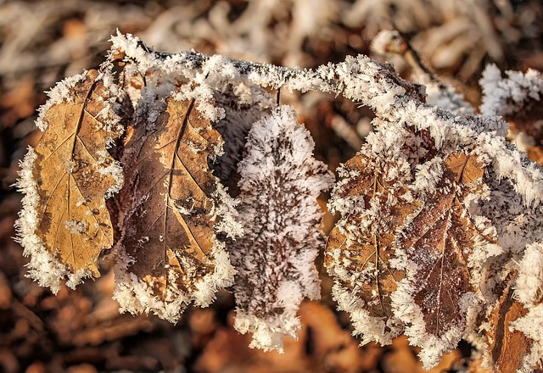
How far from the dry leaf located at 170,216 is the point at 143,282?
2.8 centimeters
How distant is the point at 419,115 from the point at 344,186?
3.8 centimeters
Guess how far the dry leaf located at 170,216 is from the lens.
26.1 centimeters
